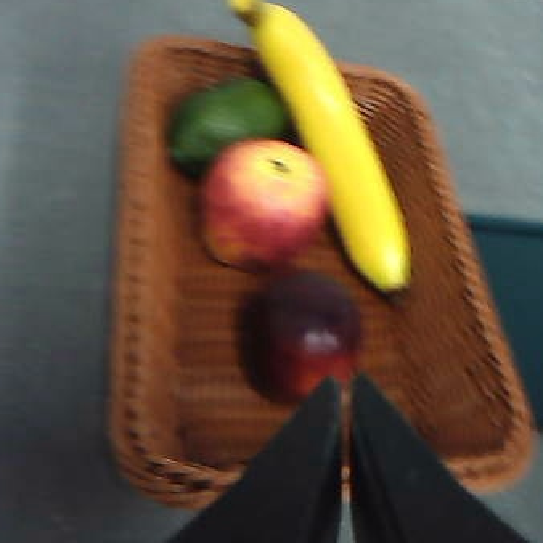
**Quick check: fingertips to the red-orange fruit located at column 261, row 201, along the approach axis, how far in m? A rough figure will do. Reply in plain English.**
0.25m ahead.

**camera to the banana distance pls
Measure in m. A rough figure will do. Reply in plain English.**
Approximately 0.44m.

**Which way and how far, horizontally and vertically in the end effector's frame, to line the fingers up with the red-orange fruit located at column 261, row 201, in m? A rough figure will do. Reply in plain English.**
Move the gripper 0.05m to the left and 0.05m down.

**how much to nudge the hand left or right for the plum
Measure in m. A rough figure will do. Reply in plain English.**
Something like 0.02m to the left.

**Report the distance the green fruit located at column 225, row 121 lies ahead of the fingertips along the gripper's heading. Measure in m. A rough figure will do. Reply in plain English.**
Around 0.31m to go.

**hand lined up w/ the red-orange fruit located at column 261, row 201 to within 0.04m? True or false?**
False.

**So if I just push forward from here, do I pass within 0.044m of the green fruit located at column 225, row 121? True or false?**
False.

